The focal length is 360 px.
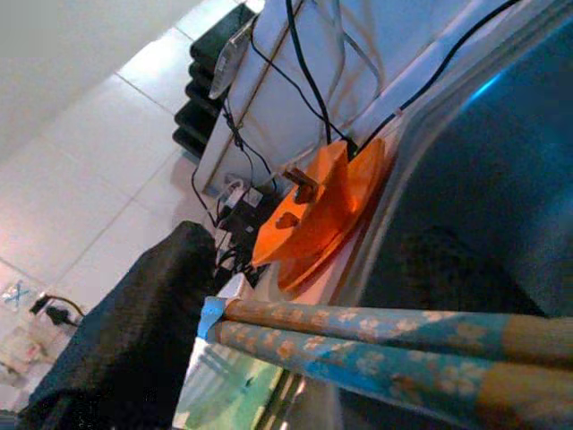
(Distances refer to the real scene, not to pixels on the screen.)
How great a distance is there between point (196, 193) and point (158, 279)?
88.6 cm

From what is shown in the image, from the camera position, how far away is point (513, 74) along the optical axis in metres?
0.313

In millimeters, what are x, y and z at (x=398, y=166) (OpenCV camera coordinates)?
(120, -47, 383)

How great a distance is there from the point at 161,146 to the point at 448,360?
97.2 cm

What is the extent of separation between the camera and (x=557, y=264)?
1.116ft

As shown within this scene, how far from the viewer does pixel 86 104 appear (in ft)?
2.972

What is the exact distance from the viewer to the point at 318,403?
249 mm

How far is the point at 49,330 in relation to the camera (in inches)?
28.00

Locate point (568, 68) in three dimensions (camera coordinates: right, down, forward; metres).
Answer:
(0.227, -0.114, 0.289)

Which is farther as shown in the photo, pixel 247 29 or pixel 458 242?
pixel 247 29

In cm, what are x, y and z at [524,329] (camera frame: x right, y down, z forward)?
(3.6, 1.8, 5.4)

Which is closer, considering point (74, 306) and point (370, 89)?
point (370, 89)

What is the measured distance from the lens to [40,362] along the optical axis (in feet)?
2.285

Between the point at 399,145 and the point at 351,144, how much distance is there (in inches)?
6.36

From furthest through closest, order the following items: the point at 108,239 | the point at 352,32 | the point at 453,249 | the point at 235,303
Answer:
the point at 108,239 → the point at 352,32 → the point at 235,303 → the point at 453,249

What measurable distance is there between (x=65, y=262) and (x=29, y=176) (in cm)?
21.6

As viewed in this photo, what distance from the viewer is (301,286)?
0.405 meters

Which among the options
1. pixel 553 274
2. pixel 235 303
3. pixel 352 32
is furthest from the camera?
pixel 352 32

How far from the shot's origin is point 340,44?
43.9cm

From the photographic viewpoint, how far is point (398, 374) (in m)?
0.064

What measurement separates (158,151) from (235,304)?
889mm

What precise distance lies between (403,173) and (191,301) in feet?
1.080

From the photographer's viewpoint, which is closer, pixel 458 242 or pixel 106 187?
pixel 458 242
